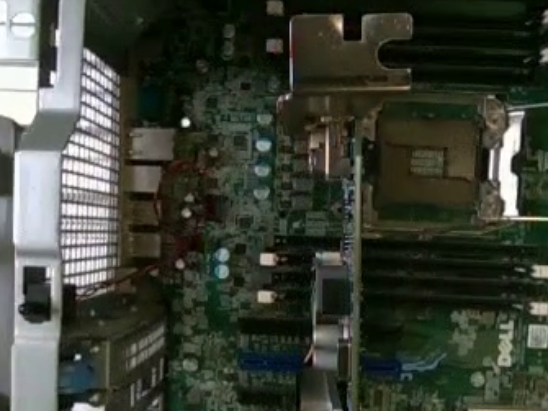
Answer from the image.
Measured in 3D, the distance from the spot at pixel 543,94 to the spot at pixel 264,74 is 155 millimeters.
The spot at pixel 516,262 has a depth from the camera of 353 millimeters.
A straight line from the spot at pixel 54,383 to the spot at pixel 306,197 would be 184 millimeters long.
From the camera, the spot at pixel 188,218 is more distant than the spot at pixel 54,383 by 149 millimeters.
